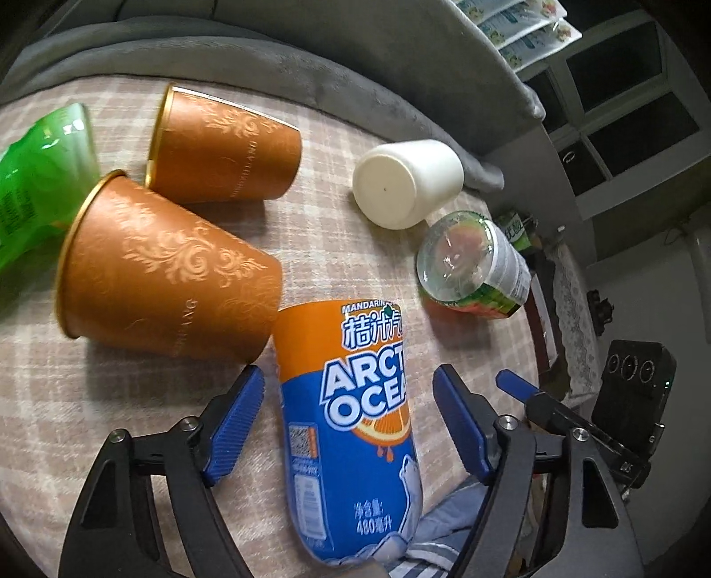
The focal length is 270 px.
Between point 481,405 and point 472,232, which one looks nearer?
point 481,405

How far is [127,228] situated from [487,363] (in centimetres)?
32.2

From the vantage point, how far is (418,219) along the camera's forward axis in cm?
21.0

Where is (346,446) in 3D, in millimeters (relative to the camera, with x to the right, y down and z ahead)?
(-2, 57, 93)

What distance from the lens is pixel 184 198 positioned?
112mm

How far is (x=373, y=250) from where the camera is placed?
8.76 inches

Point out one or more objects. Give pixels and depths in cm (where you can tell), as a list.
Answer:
- plaid blanket [333,155]: 23.4 cm
- white cup [407,182]: 18.2 cm
- green bag [36,187]

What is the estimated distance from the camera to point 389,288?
21.9 centimetres

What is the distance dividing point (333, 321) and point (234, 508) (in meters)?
0.114

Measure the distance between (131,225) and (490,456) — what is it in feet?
0.429

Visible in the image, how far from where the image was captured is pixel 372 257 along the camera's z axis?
0.718ft

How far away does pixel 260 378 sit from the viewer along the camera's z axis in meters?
0.111

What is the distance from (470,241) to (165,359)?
22.1 cm

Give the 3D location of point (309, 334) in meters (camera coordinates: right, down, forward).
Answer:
(-0.016, 0.015, 0.106)

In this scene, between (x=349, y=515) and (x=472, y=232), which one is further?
(x=472, y=232)

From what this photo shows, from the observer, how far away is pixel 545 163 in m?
0.444

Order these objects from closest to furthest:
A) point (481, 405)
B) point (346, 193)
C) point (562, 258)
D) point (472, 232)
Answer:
point (481, 405) → point (472, 232) → point (346, 193) → point (562, 258)

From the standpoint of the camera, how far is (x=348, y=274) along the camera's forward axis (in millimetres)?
199
